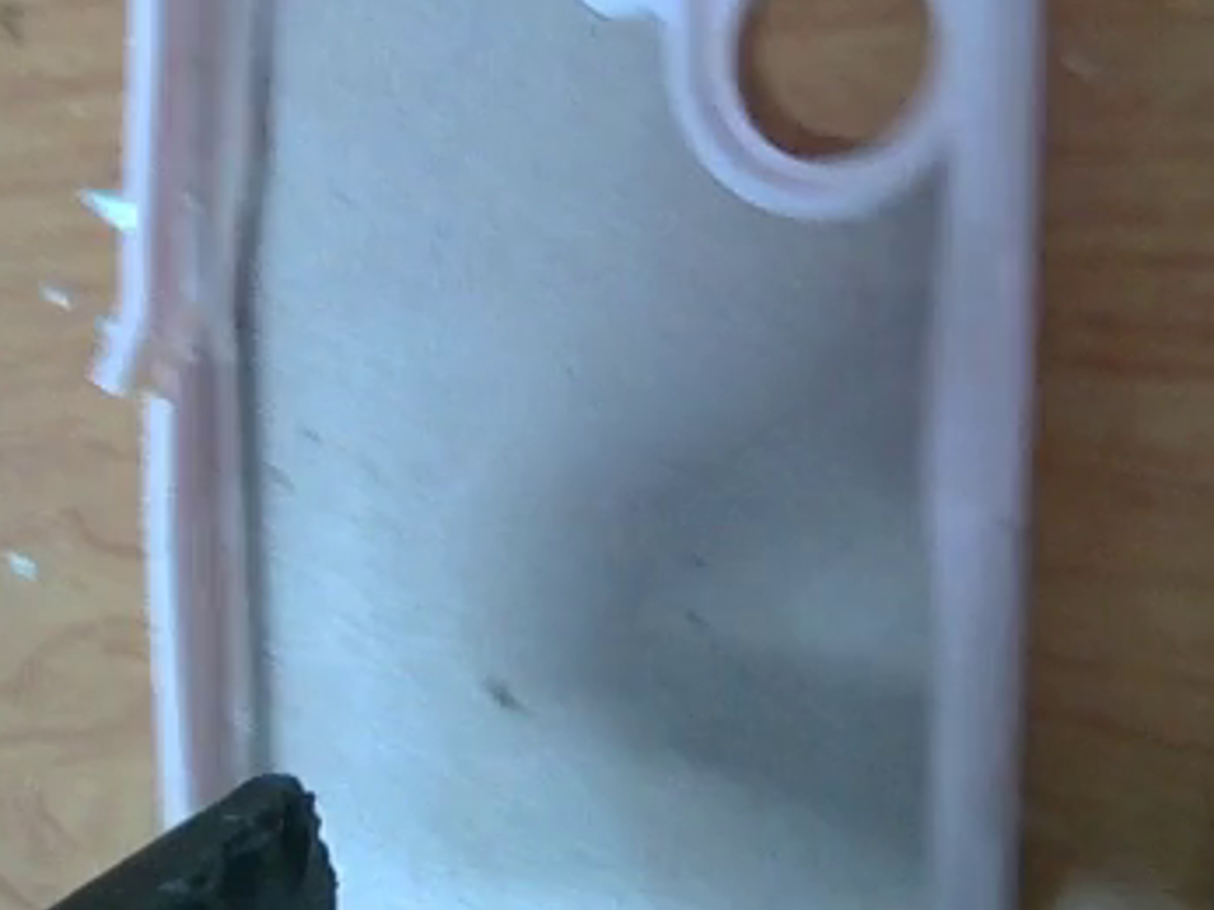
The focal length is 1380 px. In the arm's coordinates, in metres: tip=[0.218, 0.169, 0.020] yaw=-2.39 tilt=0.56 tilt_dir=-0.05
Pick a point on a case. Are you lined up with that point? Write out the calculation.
Case: pixel (593, 421)
Going straight down, the gripper lands at: (855, 777)
Offset right in the picture ~ -0.024 m
Offset up in the picture ~ 0.028 m
Picture right, in the arm's axes = (cos(yaw), sin(yaw)) = (cos(-2.39), sin(-2.39)) = (-0.731, -0.683)
Picture up, in the arm's axes = (-sin(yaw), cos(yaw)) = (0.683, -0.731)
Move = offset right * picture right + offset up * picture up = -0.024 * (-0.731, -0.683) + 0.028 * (0.683, -0.731) = (0.037, -0.004) m
Target = tip + move = (0.218, 0.169) + (0.037, -0.004) = (0.255, 0.165) m
Distance to move = sqrt(0.037**2 + (-0.004)**2) = 0.037 m
Lined up (within 0.02 m)? 0.037 >= 0.02, so no
